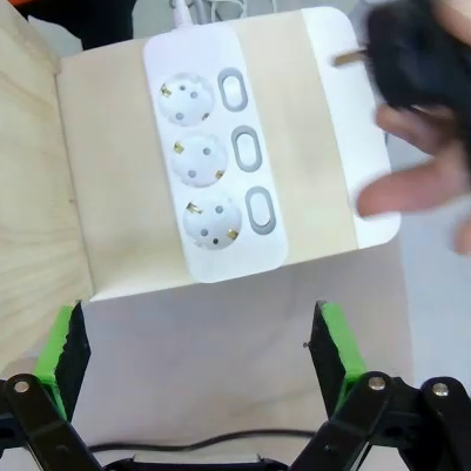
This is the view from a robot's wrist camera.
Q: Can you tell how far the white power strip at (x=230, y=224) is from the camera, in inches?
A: 11.0 inches
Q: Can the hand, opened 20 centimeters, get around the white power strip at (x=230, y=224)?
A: yes
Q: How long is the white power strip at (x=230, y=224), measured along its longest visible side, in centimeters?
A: 17.7 centimeters
